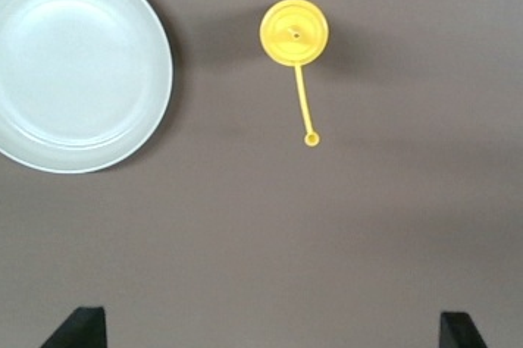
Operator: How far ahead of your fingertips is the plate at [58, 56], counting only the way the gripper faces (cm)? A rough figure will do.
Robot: 38 cm
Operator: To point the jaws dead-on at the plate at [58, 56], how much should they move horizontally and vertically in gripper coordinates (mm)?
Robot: 225 mm to the left; 73 mm up
